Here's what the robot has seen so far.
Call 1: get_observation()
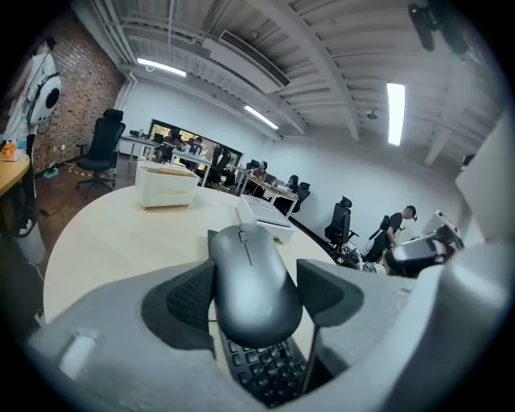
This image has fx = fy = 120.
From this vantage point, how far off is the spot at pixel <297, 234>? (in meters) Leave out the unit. 0.67
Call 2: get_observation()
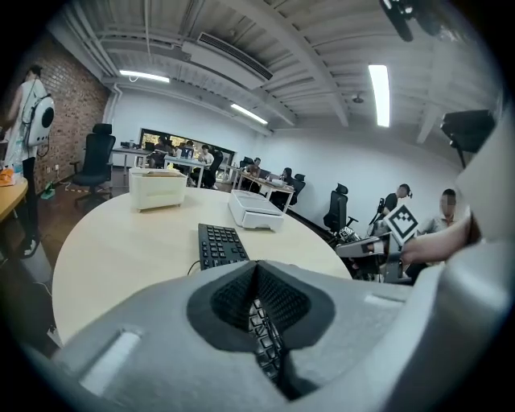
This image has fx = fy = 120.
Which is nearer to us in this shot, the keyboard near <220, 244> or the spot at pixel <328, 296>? spot at pixel <328, 296>
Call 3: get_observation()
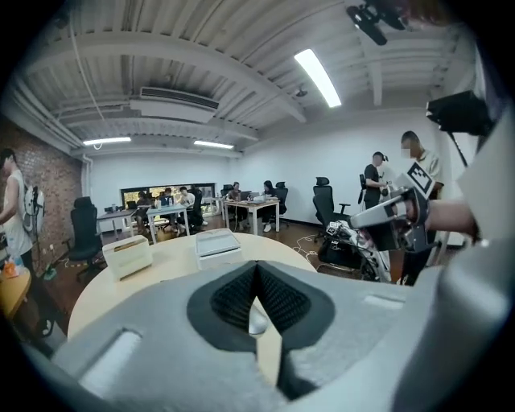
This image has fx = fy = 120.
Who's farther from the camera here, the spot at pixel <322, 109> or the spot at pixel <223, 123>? spot at pixel <223, 123>
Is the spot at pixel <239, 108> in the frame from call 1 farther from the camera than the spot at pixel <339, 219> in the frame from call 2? yes
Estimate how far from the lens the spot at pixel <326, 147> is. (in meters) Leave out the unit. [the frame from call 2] 2.80
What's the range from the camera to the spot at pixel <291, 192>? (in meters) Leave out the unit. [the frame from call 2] 2.64
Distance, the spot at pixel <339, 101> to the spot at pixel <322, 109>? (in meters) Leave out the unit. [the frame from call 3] 1.16
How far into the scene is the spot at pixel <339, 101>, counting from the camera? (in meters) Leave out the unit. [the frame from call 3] 1.34
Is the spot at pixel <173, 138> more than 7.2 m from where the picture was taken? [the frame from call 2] no
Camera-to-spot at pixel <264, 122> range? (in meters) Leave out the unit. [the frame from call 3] 3.30
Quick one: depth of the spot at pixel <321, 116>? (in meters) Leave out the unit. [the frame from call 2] 2.80
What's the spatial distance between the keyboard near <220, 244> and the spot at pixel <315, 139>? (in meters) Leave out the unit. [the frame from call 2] 3.76
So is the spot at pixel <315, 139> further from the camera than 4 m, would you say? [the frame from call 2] no
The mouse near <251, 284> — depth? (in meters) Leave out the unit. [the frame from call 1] 0.07
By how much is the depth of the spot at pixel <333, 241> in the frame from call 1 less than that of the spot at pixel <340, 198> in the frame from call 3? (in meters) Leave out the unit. 0.40
